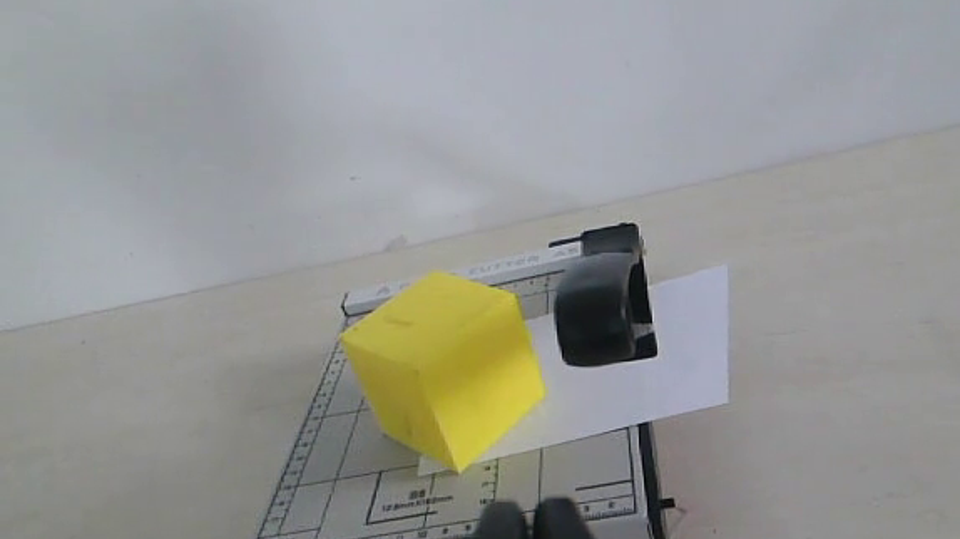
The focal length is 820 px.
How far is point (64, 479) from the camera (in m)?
0.535
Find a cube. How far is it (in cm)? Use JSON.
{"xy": [444, 360], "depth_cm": 34.9}
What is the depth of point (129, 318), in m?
0.719
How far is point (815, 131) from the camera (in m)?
0.601
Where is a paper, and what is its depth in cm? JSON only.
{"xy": [589, 402], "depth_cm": 38.8}
